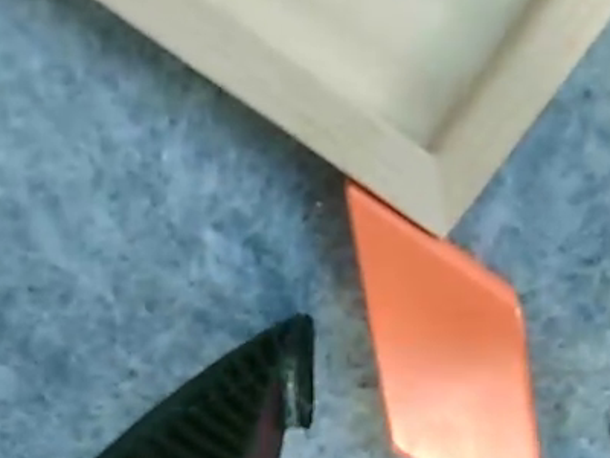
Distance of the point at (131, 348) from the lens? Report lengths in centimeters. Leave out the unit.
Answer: 12.0
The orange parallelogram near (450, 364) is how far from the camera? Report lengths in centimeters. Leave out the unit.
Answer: 11.1
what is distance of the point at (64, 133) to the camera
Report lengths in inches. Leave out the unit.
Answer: 4.4
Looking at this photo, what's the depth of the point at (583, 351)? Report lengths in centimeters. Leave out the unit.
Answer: 12.1
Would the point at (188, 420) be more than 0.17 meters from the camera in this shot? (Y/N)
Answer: N
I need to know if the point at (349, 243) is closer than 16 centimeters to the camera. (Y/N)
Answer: Y
